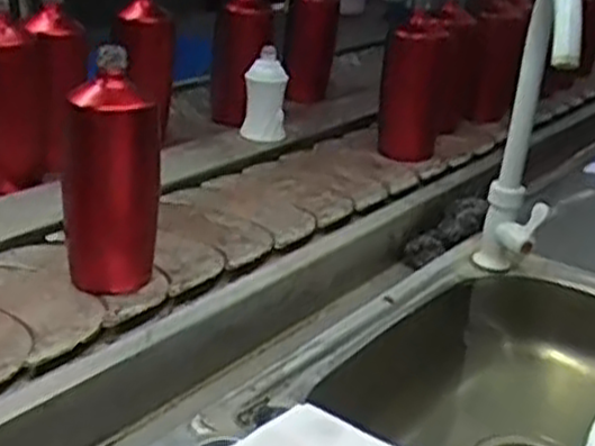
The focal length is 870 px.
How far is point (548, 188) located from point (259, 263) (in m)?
0.972

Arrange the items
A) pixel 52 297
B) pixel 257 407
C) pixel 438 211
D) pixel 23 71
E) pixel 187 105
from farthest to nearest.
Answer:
pixel 187 105, pixel 438 211, pixel 23 71, pixel 52 297, pixel 257 407

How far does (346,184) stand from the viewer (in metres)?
1.125

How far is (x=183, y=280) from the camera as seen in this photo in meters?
0.788

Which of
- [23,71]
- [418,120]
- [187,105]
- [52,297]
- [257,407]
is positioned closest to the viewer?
[257,407]

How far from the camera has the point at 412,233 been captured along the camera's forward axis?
1022mm

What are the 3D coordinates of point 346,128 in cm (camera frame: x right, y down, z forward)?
(7.8, -14.9, 137.4)

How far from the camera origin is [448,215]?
1.089 meters

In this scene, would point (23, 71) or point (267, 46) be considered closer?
point (23, 71)

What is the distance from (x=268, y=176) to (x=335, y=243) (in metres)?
0.237

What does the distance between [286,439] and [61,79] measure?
55.1 cm

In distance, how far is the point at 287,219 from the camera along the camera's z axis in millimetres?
990

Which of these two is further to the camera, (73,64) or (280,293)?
(73,64)

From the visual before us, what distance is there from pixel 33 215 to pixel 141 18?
42.1cm

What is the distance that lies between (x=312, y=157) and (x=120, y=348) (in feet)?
1.951

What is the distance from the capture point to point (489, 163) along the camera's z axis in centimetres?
123.7

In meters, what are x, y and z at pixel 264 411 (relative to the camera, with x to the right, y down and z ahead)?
(-0.025, 0.145, 0.665)

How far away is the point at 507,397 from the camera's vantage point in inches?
35.86

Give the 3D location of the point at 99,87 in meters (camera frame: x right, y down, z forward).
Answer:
(-0.171, -0.118, 0.738)

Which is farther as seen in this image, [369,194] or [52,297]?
[369,194]

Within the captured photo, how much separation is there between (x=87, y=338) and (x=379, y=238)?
1.269 feet

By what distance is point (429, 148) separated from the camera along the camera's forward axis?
3.997 ft

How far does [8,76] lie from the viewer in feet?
3.141
